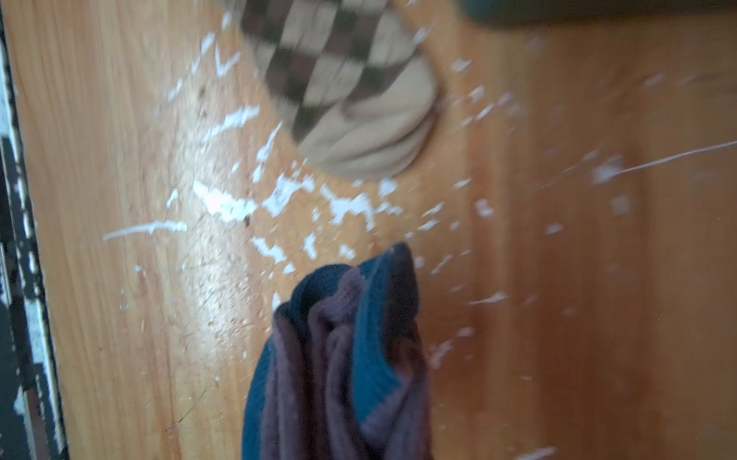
Which is nearer in depth, the purple sock at 334,371 or the spot at pixel 517,137?
Answer: The purple sock at 334,371 is nearer the lens.
What distance is the spot at pixel 572,176 from the camera at? Measure in centimetres.
Answer: Its depth is about 18.8 cm.
Are the camera and the spot at pixel 482,433 separated by more than 10 cm? Return a boolean.
Answer: true
For this image, is the camera closer to the spot at pixel 168,299 or not, when compared with the spot at pixel 599,304? Return a boolean.
Answer: true
How far away does the spot at pixel 668,94 sit from the point where this was shot? Measure in centimetres.
Answer: I'd estimate 18.8 cm.
Is the spot at pixel 227,164 less than 20 cm away from where the picture was taken? Return a boolean.
Answer: true
